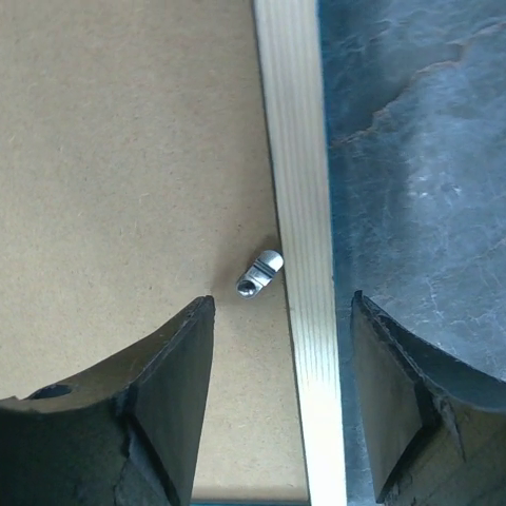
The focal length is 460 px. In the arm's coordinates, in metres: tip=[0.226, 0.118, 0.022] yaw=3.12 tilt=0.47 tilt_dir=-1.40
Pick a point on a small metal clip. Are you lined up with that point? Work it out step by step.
Small metal clip: at (265, 268)
Spot straight below the gripper: (283, 296)
Offset right in the picture ≈ -0.006 m
Offset up in the picture ≈ 0.011 m
Picture right, in the arm's axes = (cos(yaw), sin(yaw)) = (cos(3.12), sin(3.12)) = (-1.000, 0.022)
Picture up, in the arm's axes = (-sin(yaw), cos(yaw)) = (-0.022, -1.000)
Move = offset right * picture right + offset up * picture up = -0.006 * (-1.000, 0.022) + 0.011 * (-0.022, -1.000) = (0.006, -0.011) m
Target = tip + move = (0.226, 0.118) + (0.006, -0.011) = (0.232, 0.107) m
Length of the move = sqrt(0.006^2 + (-0.011)^2) = 0.013 m
Lined up (within 0.02 m)? 0.013 < 0.02, so yes
